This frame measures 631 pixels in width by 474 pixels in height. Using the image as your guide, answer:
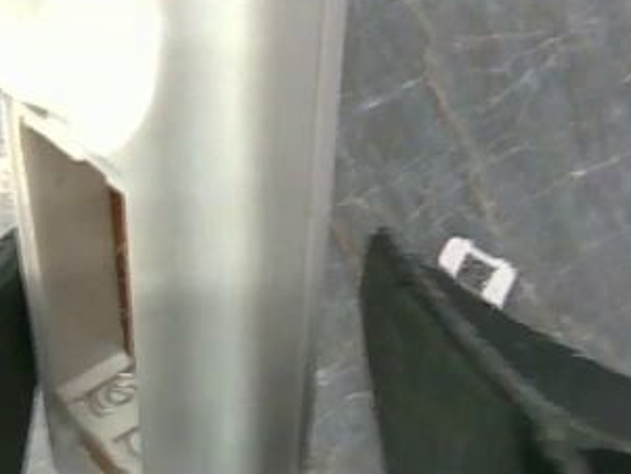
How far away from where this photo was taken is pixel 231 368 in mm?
95

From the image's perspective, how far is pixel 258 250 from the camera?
88mm

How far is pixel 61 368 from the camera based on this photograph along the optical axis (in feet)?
0.403

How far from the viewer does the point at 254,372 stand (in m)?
0.096

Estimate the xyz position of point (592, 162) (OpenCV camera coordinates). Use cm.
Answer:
(9.1, -2.6, 31.3)

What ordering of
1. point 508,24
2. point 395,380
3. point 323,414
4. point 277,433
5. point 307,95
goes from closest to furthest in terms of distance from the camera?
point 307,95 → point 277,433 → point 395,380 → point 323,414 → point 508,24

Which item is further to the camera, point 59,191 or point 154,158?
point 59,191

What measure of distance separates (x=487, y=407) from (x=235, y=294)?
0.083 feet

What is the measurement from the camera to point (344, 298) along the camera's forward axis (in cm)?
30.0

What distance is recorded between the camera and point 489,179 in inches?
12.18

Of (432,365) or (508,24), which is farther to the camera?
(508,24)

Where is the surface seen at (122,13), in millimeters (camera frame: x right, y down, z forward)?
(-17, -20, 79)

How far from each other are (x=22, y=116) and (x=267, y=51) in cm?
3.7

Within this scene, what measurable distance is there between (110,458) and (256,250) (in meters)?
0.048

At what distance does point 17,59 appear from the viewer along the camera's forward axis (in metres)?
0.093

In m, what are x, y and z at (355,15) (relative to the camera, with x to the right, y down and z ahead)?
(0.014, -0.077, 0.315)

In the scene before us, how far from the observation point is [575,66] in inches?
12.49

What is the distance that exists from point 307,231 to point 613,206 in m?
0.240

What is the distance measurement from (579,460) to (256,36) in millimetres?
40

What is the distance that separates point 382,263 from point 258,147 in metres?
0.057

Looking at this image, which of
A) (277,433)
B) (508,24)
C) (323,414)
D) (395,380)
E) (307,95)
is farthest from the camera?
(508,24)

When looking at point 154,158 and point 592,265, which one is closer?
point 154,158

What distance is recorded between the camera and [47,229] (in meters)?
0.112
